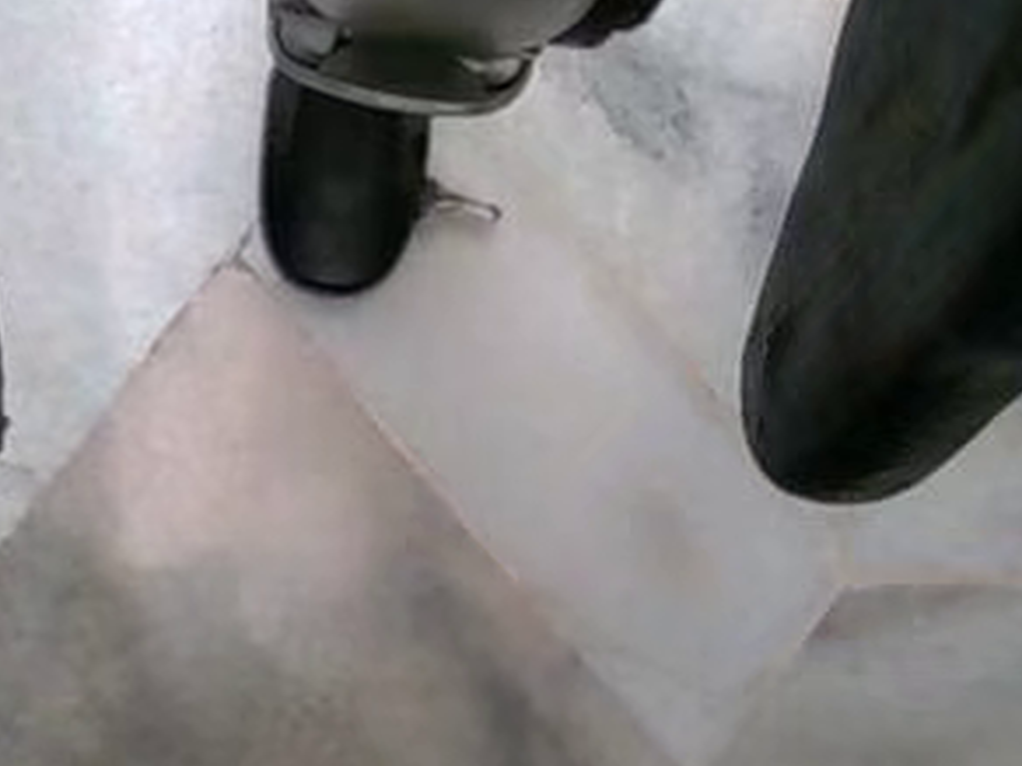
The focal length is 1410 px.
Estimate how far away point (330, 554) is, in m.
0.62
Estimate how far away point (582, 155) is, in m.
0.62
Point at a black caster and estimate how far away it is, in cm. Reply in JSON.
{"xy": [344, 162], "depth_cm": 55.0}
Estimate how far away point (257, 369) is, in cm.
61.9
